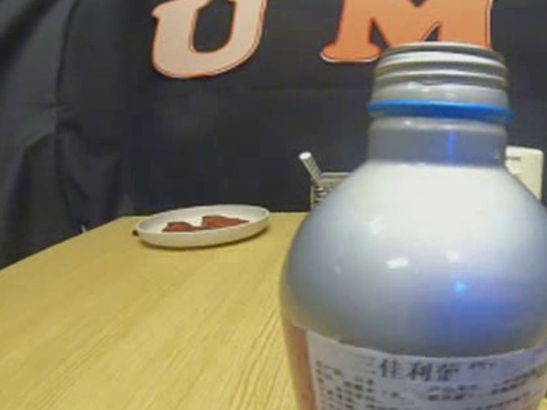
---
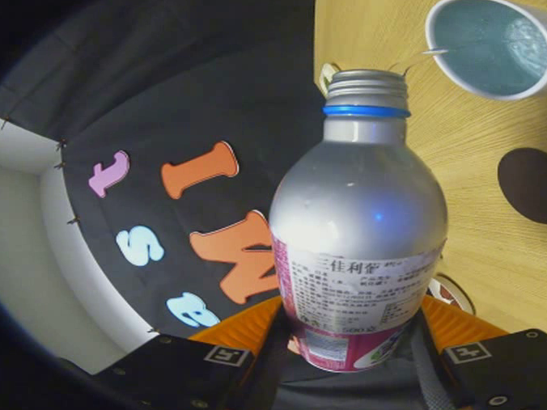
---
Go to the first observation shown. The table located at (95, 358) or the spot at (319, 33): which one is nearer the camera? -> The table located at (95, 358).
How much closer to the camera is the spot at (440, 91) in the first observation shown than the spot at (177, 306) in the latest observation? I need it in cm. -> 72.3 centimetres.
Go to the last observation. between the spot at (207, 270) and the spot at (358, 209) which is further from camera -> The spot at (207, 270).
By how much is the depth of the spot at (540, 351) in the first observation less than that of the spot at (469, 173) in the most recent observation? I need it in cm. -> 13.5 centimetres.
